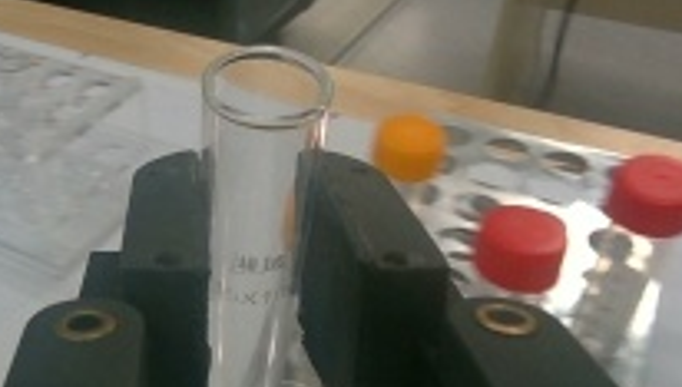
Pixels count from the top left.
In this image, which is closer: the point at (326, 21) or the point at (64, 150)? the point at (64, 150)
Compare the depth of the point at (663, 133) and the point at (485, 143); which is closer to the camera? the point at (485, 143)
Is the point at (650, 223) nearer the camera than the point at (398, 44), or is it the reverse? the point at (650, 223)
So how far is the point at (663, 133) from the point at (514, 243)? Roughly is fine. 184 cm
Please determine how far apart the point at (398, 44) and the point at (64, 150) are. Roughly is fine. 196 cm
